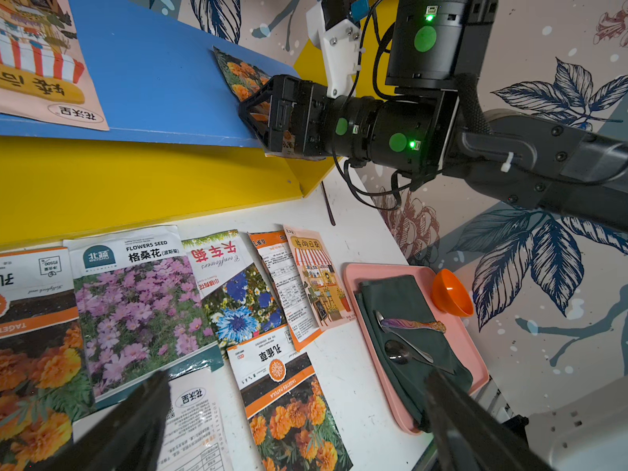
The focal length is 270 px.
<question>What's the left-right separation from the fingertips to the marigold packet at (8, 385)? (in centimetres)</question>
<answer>Left: 21.6 cm</answer>
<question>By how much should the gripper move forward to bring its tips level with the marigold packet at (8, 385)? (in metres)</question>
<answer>Approximately 0.065 m</answer>
